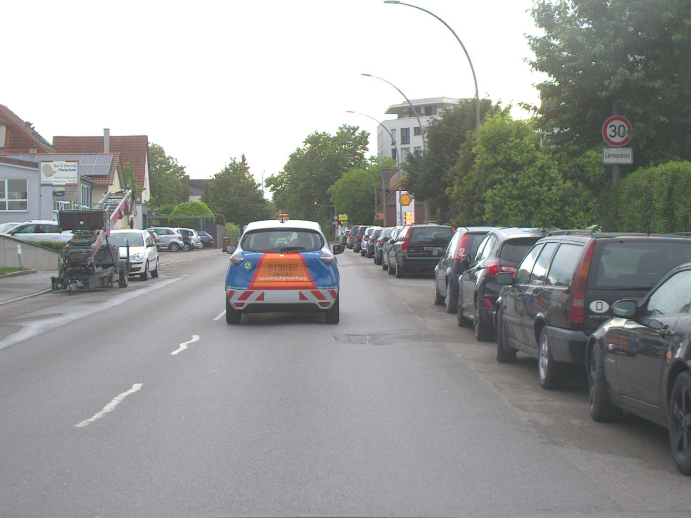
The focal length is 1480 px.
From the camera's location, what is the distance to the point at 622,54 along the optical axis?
27.9 metres

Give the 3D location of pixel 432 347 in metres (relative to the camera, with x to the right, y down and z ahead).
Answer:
(1.00, 1.02, 17.09)

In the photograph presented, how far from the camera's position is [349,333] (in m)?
19.1

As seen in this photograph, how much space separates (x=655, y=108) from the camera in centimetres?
2798

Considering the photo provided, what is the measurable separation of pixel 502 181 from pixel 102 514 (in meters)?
38.9

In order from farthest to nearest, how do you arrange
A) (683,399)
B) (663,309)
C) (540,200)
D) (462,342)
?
(540,200) > (462,342) > (663,309) > (683,399)

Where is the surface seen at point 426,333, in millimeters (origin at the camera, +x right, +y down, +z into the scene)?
(1061, 962, 19289)

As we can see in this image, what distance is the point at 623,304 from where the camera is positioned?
10128mm

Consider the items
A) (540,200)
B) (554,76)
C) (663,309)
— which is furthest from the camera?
(540,200)

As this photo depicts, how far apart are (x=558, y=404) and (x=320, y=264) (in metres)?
9.59

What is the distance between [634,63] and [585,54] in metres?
0.96

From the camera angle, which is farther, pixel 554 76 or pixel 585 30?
pixel 554 76

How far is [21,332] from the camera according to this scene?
68.1 feet

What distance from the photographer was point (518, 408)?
38.0ft

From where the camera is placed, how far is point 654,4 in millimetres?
27487

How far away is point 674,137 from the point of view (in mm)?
28347

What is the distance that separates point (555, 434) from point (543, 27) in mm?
20673

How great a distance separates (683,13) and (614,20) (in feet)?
4.60

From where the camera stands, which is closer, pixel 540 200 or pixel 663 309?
pixel 663 309

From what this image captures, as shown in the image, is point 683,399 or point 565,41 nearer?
point 683,399

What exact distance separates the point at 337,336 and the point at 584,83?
11359 mm

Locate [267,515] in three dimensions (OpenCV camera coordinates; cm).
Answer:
(-40, 130, 756)

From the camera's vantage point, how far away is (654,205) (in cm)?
2546
